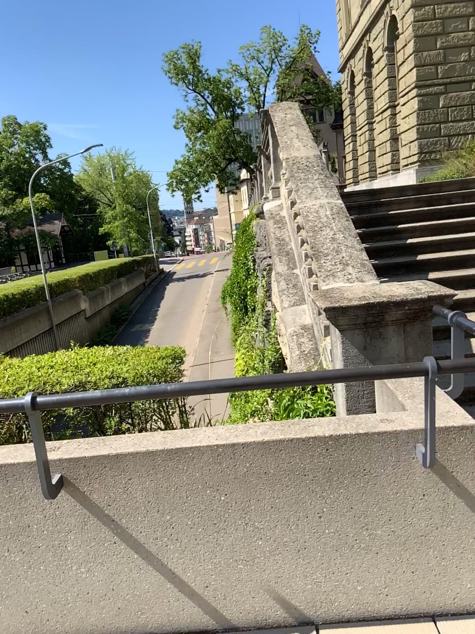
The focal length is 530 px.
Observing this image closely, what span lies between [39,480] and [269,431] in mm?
880

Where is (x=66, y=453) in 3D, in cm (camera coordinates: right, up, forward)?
(-64, -54, 198)

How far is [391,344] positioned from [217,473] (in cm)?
126

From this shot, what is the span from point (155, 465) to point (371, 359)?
135 cm

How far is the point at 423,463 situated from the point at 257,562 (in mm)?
735

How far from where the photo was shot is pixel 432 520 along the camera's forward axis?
1985mm

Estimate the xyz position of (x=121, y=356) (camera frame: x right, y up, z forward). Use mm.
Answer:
(-661, -267, 3023)

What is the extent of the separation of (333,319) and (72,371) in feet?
5.05

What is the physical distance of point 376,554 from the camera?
201 cm

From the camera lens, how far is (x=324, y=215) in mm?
3795

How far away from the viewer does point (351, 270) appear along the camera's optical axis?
3238 millimetres

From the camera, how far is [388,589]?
204 centimetres

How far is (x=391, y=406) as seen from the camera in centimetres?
225

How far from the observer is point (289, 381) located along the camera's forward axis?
1540mm

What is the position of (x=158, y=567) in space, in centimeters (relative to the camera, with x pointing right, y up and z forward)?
(-30, -99, 204)

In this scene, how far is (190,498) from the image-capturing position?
1.98 meters

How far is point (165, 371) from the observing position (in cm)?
302

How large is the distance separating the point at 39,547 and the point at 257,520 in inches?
33.4
